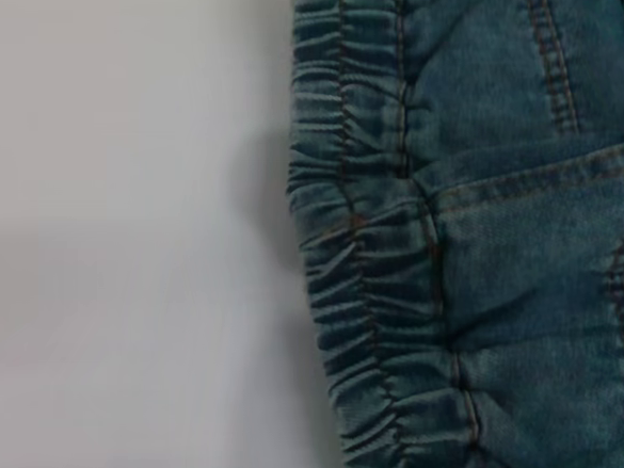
Query: How far off is the point at (488, 463) from whoever took this picture? Give it in inches.
Result: 8.1 inches
Query: How much extra depth does the point at (533, 29) have over the point at (240, 454)? Give it in inches.
Result: 1.5 inches
Query: Camera-to-point at (124, 401) range? Give it in inches.
Result: 8.6 inches
